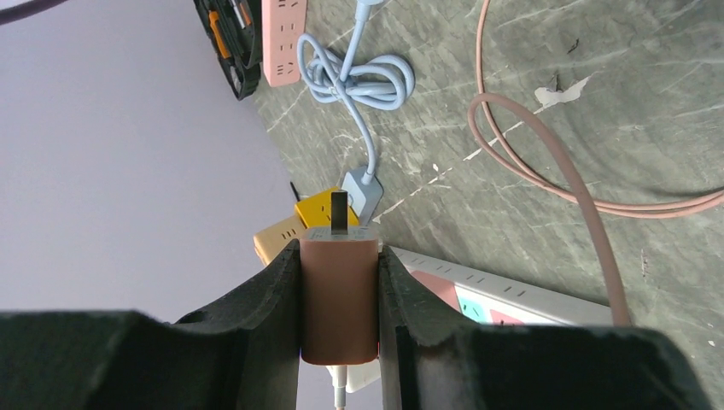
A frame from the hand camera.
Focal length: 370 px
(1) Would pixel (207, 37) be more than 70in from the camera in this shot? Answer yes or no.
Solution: No
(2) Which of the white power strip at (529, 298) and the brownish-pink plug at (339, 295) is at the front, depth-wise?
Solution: brownish-pink plug
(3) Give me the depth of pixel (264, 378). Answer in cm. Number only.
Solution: 7.3
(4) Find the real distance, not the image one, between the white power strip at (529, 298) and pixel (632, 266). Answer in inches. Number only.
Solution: 2.8
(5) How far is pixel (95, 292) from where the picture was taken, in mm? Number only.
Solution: 588
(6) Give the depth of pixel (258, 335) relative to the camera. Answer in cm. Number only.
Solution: 6.8
